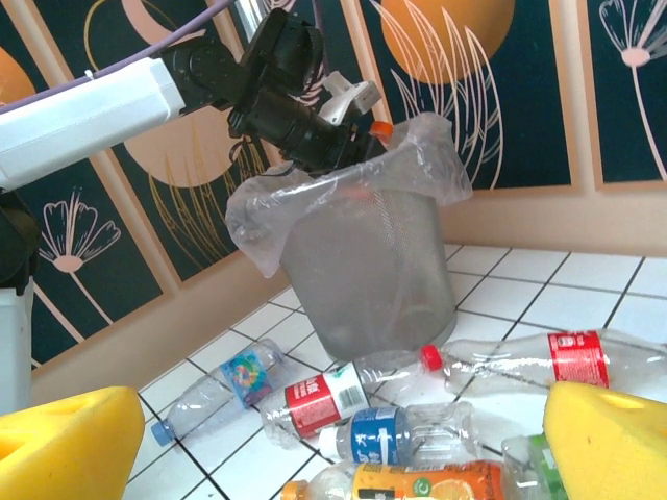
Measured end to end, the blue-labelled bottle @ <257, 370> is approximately 7.9 inches.
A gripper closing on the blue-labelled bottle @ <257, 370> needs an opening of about 2.8 inches.
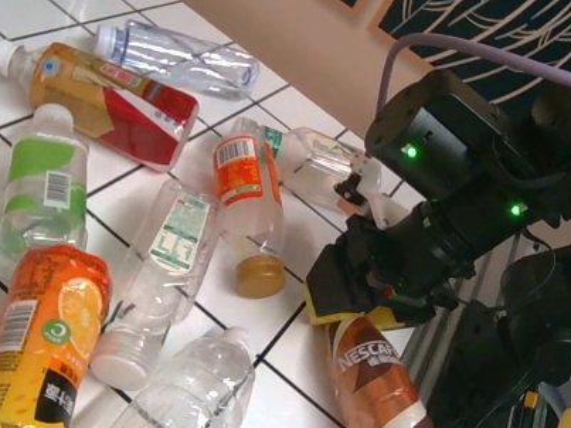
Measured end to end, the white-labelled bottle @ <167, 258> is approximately 6.2 inches.
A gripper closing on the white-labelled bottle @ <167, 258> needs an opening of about 2.2 inches.
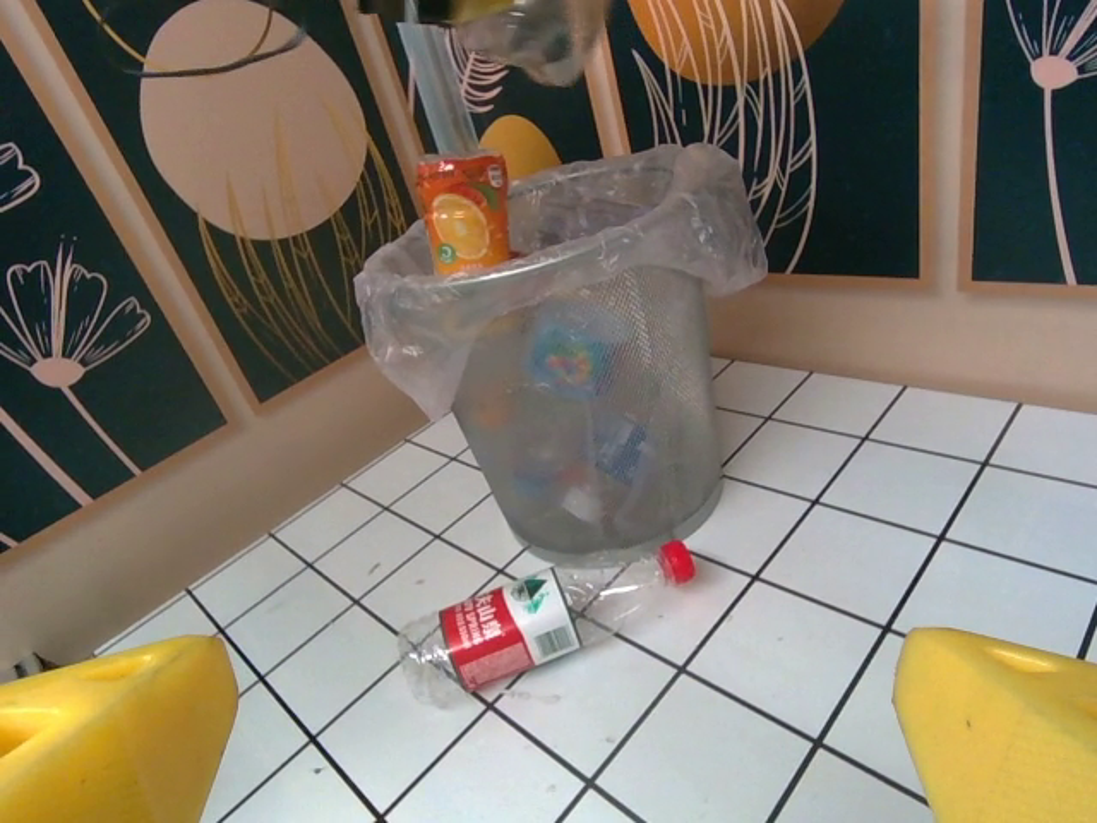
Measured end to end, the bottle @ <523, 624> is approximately 8.8 inches.
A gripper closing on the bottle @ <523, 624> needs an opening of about 2.3 inches.
